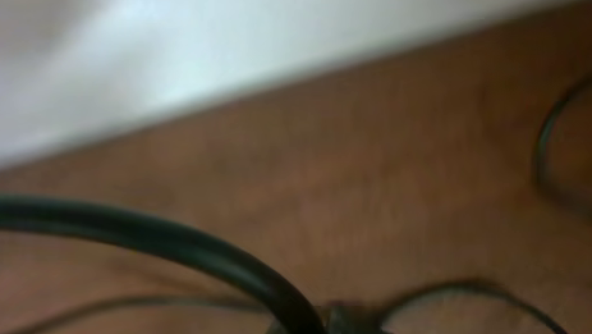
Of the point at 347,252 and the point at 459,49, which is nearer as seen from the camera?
the point at 347,252

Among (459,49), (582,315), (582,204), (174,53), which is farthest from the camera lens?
(459,49)

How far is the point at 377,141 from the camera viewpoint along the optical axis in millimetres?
336

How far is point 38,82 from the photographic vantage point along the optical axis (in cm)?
25.1

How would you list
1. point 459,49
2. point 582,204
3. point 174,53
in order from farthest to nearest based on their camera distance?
point 459,49 → point 582,204 → point 174,53

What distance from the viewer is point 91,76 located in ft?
0.85

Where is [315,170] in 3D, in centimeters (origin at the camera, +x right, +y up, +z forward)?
(1.6, -0.3, 32.9)

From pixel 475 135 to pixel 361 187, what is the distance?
0.11m

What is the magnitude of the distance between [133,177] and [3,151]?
0.292 ft

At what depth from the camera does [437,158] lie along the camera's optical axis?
331 millimetres

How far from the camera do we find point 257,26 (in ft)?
0.87

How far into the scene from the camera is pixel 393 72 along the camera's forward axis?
13.96 inches

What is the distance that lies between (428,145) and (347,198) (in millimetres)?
82

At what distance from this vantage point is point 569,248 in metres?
0.31

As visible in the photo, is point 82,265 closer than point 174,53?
No

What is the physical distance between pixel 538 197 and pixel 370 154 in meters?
0.14

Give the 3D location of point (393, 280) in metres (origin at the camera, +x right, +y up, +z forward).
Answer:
(0.072, -0.084, 0.302)

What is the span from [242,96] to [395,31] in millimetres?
133

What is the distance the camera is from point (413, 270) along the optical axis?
0.30m

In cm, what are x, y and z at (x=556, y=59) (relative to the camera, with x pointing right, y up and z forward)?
(23.4, 9.6, 35.7)

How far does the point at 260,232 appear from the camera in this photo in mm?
315

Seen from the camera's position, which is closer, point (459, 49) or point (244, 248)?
point (244, 248)

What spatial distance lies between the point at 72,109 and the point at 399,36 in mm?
247
